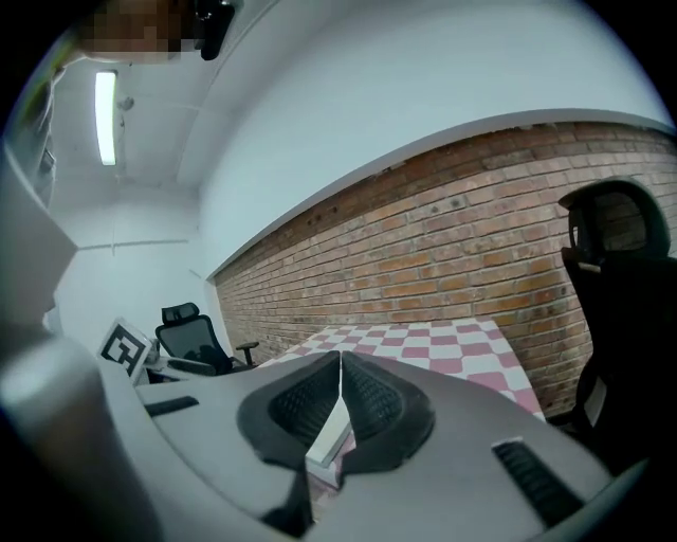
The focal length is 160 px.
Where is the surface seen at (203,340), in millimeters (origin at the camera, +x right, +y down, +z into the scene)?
(-1185, 599, 1077)

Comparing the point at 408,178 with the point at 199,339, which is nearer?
the point at 408,178

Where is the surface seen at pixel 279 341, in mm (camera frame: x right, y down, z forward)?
(-512, 594, 1250)

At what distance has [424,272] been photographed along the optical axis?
60.2 centimetres

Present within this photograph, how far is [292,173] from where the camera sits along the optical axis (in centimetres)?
77.7

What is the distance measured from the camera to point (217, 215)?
1527 millimetres

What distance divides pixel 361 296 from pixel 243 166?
1418mm

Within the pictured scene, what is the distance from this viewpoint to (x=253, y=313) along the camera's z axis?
148.0 centimetres

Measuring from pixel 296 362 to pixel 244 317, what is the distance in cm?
193.6

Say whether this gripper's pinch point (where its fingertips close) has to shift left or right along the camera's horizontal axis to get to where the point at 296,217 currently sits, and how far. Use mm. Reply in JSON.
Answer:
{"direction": "left", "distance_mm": 269}

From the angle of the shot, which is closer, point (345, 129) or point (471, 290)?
point (471, 290)

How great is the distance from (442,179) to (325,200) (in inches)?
22.91

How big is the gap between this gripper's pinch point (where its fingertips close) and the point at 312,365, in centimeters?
2.7

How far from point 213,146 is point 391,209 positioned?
2.83m

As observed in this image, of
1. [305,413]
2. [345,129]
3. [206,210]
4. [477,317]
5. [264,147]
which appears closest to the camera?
[305,413]

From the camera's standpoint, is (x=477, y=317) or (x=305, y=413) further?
(x=477, y=317)

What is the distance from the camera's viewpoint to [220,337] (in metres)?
2.15

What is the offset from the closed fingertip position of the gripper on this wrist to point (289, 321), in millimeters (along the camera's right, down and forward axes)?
(-370, 318, 1026)

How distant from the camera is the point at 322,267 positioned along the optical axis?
89.8 cm

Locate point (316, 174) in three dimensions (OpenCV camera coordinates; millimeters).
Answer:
(-110, -462, 687)

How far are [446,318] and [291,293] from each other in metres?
0.93

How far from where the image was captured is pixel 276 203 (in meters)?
0.87

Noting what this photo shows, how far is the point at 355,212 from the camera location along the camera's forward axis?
0.74 m

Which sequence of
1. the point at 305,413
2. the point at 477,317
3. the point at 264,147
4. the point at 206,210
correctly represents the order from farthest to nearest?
the point at 206,210, the point at 264,147, the point at 477,317, the point at 305,413

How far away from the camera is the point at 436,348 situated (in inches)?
16.26

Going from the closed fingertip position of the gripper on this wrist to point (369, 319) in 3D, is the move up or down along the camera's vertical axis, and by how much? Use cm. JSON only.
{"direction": "down", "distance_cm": 18.1}

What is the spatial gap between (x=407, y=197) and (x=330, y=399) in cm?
70.9
